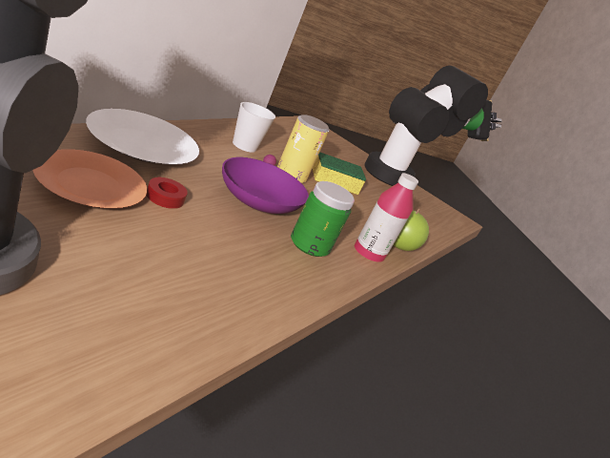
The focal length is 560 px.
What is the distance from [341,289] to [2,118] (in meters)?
0.530

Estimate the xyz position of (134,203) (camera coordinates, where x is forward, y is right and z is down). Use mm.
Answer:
(779, -241, -36)

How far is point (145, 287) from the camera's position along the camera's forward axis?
661mm

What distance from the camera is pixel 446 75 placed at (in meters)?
1.305

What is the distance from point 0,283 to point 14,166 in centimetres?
13.4

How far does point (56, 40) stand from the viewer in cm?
99.5

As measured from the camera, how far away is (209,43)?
130.1 centimetres

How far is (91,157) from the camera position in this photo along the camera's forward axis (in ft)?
2.774

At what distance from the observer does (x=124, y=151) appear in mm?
923

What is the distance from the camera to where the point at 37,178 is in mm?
733

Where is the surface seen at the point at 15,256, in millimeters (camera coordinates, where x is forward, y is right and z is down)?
(564, -301, 28)

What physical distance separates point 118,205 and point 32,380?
0.318 metres

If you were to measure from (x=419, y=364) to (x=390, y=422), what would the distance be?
427 millimetres

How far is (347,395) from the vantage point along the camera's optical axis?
199.7 cm

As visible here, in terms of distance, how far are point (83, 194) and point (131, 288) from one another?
7.83 inches

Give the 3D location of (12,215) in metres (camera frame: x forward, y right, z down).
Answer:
(0.555, -0.299, -0.014)

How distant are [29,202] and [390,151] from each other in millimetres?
840

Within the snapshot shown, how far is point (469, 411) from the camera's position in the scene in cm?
220.8
